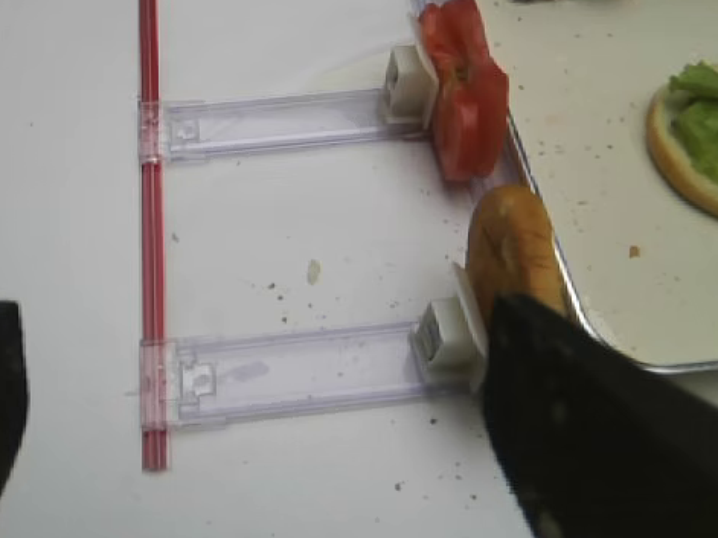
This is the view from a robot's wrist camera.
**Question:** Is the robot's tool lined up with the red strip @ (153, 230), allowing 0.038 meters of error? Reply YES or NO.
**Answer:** NO

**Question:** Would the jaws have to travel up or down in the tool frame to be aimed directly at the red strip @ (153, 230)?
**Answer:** Go down.

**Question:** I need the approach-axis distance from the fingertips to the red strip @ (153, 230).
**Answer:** Still 20.3 centimeters.

